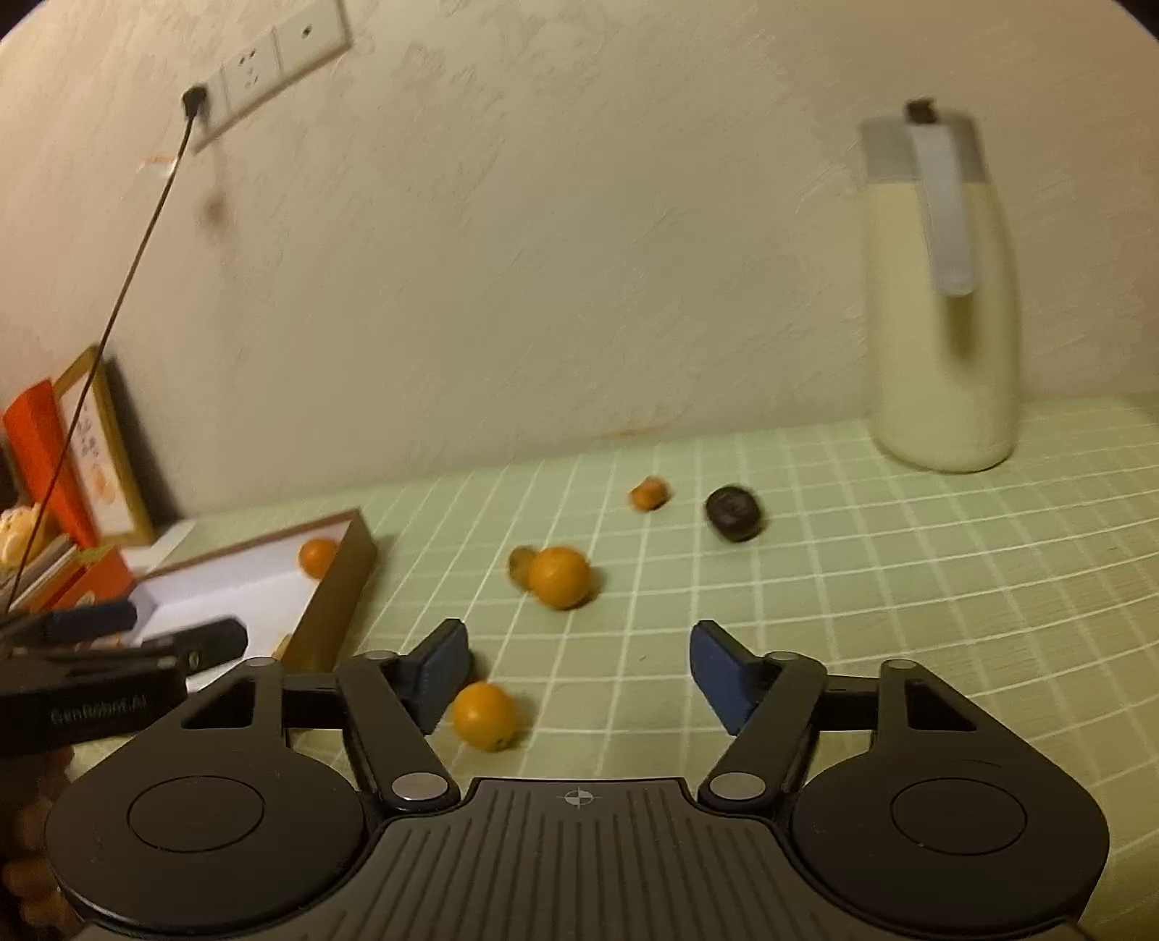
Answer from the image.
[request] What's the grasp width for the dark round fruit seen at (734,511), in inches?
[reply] ~1.4 in.
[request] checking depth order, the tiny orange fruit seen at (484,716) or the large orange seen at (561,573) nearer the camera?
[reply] The tiny orange fruit.
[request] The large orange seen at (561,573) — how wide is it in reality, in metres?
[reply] ~0.039 m.
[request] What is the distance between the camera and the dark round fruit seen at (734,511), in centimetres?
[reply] ~34.6 cm.
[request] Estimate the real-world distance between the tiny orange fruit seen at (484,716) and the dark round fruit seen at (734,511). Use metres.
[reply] ~0.204 m.
